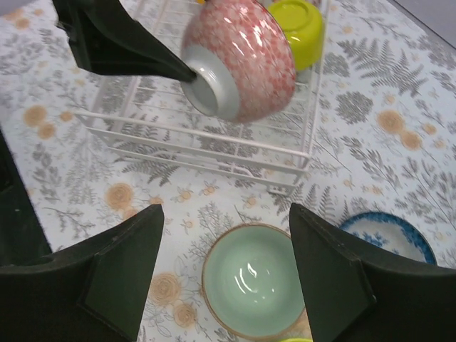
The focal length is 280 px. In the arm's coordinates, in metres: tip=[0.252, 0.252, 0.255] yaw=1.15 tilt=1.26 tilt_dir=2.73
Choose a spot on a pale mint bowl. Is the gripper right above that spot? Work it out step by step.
Pale mint bowl: at (252, 292)
Going straight down, the gripper lands at: (232, 252)
Error right in the image: about 0.023 m
Error up in the image: about -0.044 m
Image right, in the arm's axes = (cos(yaw), sin(yaw)) = (cos(1.15), sin(1.15)) = (0.408, 0.913)
Image up, in the arm's axes = (-sin(yaw), cos(yaw)) = (-0.913, 0.408)
Move = error right * image right + error up * image up = 0.023 * (0.408, 0.913) + (-0.044) * (-0.913, 0.408) = (0.050, 0.003) m
Target = tip + move = (0.252, 0.252) + (0.050, 0.003) = (0.302, 0.255) m
Length of the move = sqrt(0.050^2 + 0.003^2) = 0.050 m
Lined up (within 0.02 m)? 0.050 >= 0.02, so no
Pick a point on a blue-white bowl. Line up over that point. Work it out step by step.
Blue-white bowl: at (385, 231)
Going straight down, the gripper lands at: (232, 252)
Error right in the image: about 0.189 m
Error up in the image: about 0.025 m
Image right, in the arm's axes = (cos(yaw), sin(yaw)) = (cos(1.15), sin(1.15)) = (0.408, 0.913)
Image up, in the arm's axes = (-sin(yaw), cos(yaw)) = (-0.913, 0.408)
Move = error right * image right + error up * image up = 0.189 * (0.408, 0.913) + 0.025 * (-0.913, 0.408) = (0.054, 0.183) m
Target = tip + move = (0.252, 0.252) + (0.054, 0.183) = (0.306, 0.435) m
Length of the move = sqrt(0.054^2 + 0.183^2) = 0.191 m
Already lined up (within 0.02 m)? 0.191 >= 0.02, so no
